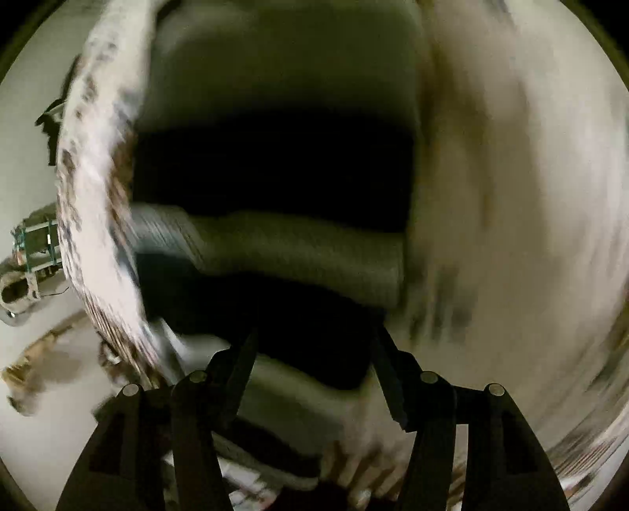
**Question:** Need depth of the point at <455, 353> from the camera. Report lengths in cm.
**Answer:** The depth is 11.5 cm.

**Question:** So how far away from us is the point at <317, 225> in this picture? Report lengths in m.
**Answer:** The depth is 0.121 m.

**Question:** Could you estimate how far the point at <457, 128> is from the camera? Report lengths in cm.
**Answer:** Depth: 8.6 cm.

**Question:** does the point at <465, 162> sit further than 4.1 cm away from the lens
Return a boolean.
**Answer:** true

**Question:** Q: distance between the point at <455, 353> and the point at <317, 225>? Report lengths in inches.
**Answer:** Roughly 4.2 in.

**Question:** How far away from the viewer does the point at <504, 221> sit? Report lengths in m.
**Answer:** 0.089 m.

